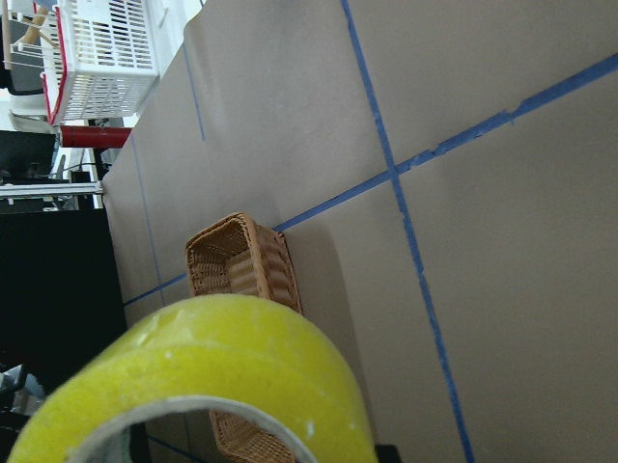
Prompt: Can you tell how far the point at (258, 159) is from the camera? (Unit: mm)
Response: Around 653 millimeters.

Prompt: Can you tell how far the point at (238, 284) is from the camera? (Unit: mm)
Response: Around 719 millimeters.

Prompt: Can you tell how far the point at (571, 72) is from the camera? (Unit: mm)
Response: Around 306 millimeters.

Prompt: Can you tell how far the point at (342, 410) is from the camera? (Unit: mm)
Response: Around 104 millimeters.

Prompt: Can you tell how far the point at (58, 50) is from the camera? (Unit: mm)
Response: Around 1270 millimeters.

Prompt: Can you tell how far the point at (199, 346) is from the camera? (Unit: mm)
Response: Around 103 millimeters.

